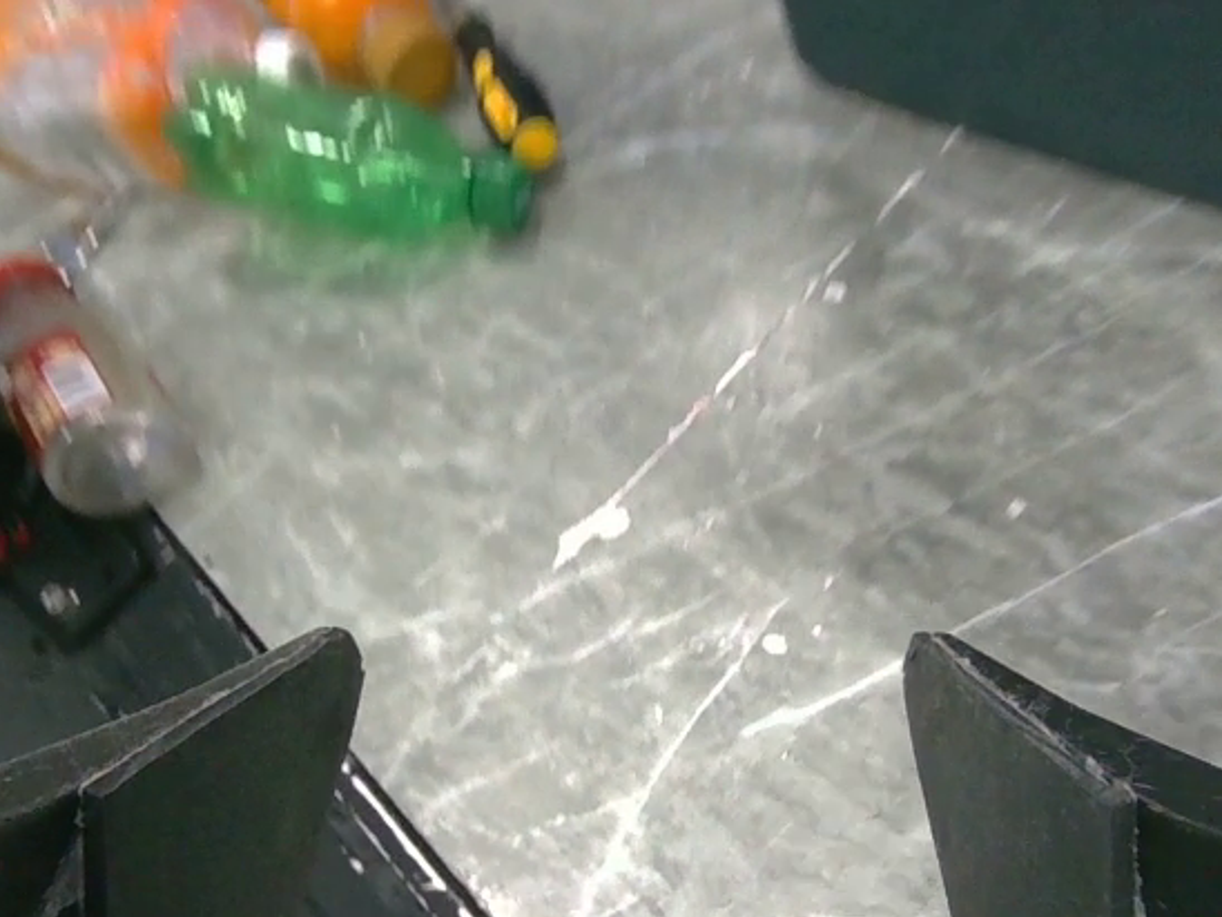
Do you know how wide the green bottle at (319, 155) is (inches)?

2.2 inches.

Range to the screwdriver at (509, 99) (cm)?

42.2 centimeters.

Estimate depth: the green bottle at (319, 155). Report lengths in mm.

419 millimeters.

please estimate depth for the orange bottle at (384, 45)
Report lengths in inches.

17.3 inches.

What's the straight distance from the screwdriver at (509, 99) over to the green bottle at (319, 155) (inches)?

3.4 inches.

